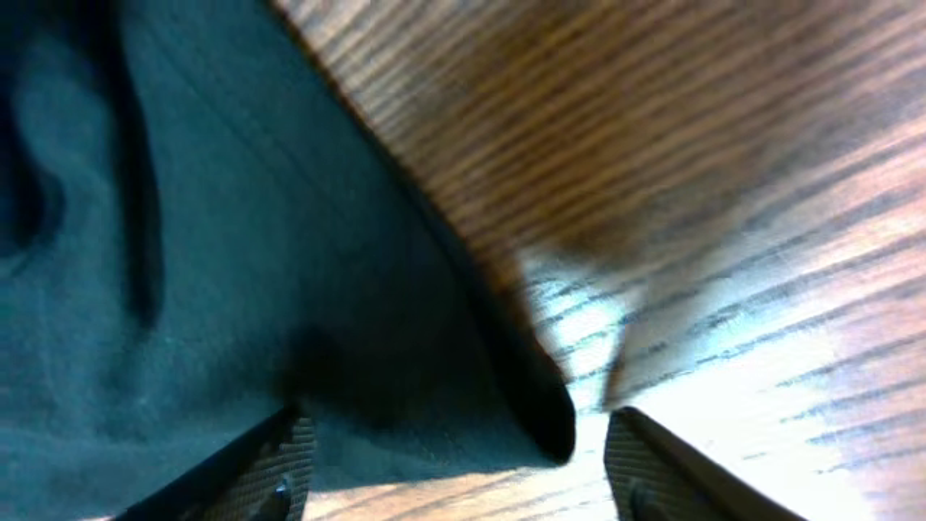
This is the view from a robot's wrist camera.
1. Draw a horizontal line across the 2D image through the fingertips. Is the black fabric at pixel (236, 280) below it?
no
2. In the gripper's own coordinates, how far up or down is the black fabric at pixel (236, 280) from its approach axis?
2.9 centimetres up
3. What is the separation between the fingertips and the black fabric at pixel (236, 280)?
5.3 centimetres
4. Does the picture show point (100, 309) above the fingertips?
yes
